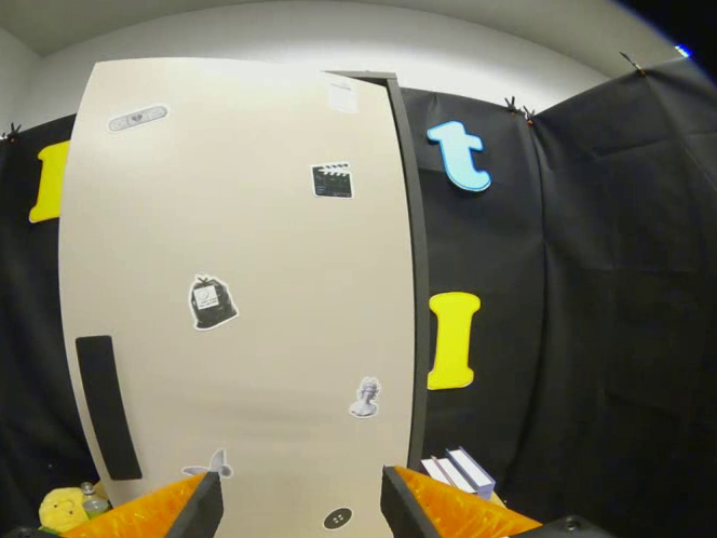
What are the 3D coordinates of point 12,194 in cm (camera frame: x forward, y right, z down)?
(66.7, -101.2, -33.6)

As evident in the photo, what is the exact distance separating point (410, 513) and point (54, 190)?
1120 mm

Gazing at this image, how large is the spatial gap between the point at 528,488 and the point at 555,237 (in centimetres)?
93.1

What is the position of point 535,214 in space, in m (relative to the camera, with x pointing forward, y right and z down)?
(0.971, 0.536, -0.206)

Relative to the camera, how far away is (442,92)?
0.958 meters

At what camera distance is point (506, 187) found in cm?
96.8

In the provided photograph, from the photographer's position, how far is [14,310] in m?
0.630

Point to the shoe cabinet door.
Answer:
(247, 290)

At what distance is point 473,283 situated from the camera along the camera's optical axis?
922 mm

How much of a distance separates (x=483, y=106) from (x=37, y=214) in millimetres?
1386

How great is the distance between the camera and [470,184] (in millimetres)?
952

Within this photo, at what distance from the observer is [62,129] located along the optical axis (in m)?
0.719

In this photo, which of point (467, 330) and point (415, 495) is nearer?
point (415, 495)

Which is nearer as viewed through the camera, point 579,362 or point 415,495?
point 415,495

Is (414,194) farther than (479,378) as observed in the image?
No

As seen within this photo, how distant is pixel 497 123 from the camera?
3.240 ft

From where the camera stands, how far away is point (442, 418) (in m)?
0.884

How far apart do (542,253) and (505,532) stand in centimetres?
103.9
